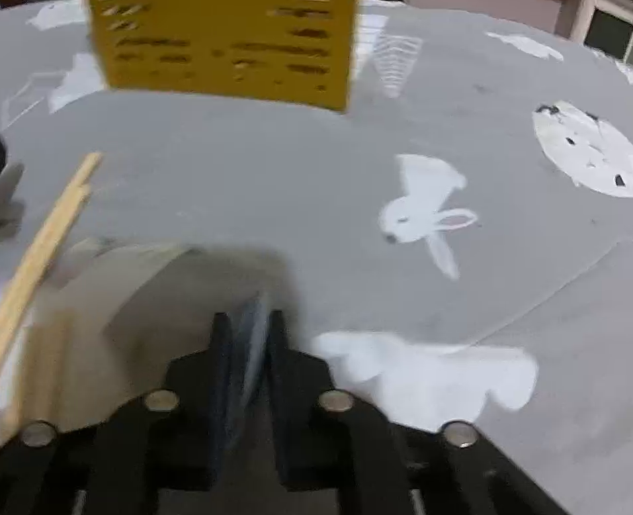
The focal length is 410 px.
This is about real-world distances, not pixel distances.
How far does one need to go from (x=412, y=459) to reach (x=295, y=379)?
0.033 meters

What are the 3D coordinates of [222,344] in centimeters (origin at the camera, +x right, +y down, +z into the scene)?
(-2.4, 2.3, 10.2)

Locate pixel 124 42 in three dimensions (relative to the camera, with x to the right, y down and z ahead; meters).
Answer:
(-0.105, -0.121, 0.187)

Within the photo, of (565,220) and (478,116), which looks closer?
(565,220)

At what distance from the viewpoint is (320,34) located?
17.8cm

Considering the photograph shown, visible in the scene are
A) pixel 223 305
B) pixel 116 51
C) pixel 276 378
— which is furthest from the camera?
pixel 116 51

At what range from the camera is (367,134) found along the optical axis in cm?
19.8

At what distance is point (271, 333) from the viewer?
0.110 meters

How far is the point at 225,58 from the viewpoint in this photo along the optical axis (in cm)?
19.3

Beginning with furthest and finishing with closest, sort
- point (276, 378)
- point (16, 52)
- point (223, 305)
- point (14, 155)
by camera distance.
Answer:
1. point (16, 52)
2. point (14, 155)
3. point (223, 305)
4. point (276, 378)

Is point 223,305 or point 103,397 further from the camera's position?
point 223,305

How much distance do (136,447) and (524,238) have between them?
0.551 feet

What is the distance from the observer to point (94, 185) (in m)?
0.162

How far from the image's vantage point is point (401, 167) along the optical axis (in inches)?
7.29

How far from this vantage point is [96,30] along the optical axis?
181 millimetres

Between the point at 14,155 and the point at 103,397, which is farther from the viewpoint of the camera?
the point at 14,155

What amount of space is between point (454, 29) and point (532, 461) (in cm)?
31.1

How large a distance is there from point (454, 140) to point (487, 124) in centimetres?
3.3

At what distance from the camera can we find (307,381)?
0.093m

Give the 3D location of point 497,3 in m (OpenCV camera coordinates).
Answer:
(0.543, -0.675, 0.897)

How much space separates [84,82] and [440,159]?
0.714ft

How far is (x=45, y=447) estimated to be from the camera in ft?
0.190

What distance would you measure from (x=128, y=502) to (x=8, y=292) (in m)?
0.116
